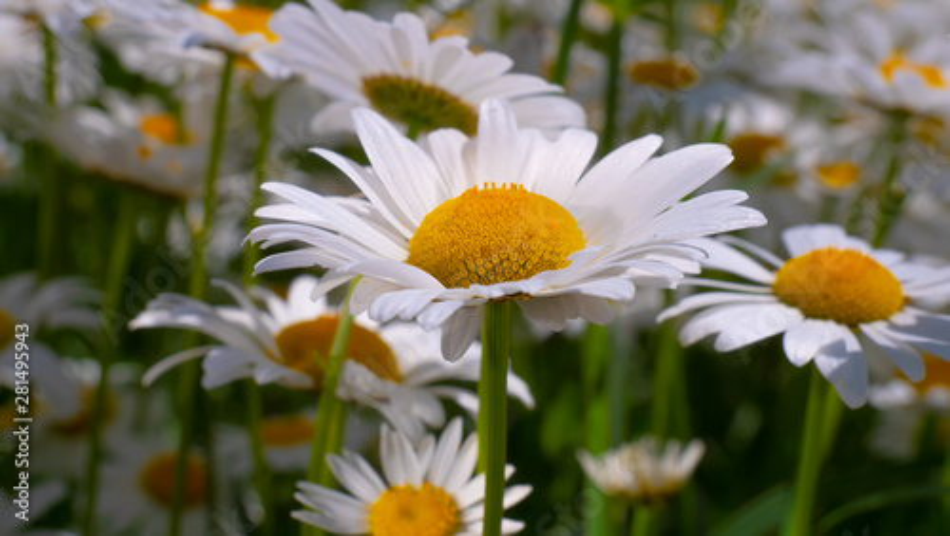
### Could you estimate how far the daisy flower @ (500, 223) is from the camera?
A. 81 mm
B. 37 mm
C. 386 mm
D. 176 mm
D

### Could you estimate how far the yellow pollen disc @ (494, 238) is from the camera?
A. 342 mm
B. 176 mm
B

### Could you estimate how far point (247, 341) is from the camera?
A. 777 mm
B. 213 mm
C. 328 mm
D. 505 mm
B

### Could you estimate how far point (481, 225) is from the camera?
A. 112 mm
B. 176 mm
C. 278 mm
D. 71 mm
B

